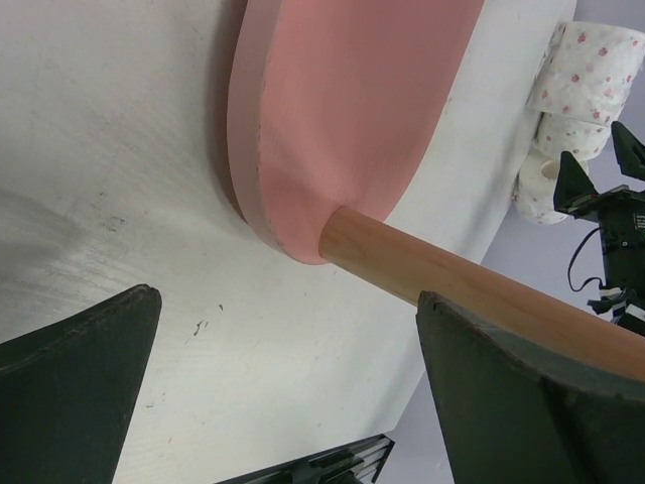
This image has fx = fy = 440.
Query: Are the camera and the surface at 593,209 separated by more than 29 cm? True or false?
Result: True.
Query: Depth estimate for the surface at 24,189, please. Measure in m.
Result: 0.123 m.
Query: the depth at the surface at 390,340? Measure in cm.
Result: 54.5 cm.
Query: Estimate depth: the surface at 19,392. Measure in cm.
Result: 7.4 cm.
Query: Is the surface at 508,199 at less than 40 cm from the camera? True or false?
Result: False.
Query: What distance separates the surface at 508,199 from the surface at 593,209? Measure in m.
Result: 0.279 m.
